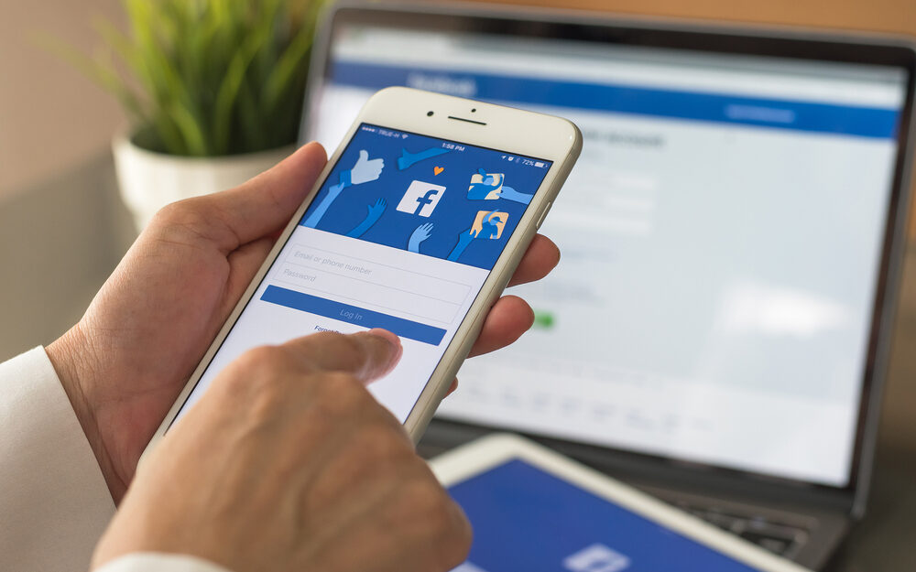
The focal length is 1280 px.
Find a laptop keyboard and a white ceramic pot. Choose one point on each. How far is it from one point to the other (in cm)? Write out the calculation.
Laptop keyboard: pixel (754, 529), depth ≈ 52.2 cm
White ceramic pot: pixel (179, 176), depth ≈ 73.8 cm
Offset in the image plane ≈ 32.6 cm
Depth offset = 73.8 - 52.2 = 21.6 cm
Straight-line distance = sqrt(offset in the image plane^2 + depth offset^2) = sqrt(32.6^2 + 21.6^2) = 39.1 cm
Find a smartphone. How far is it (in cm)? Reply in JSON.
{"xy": [404, 242], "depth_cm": 46.2}
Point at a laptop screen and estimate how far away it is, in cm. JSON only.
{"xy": [676, 242], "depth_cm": 55.4}
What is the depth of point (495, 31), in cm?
58.7
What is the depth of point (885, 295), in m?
0.53
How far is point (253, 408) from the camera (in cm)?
36.4
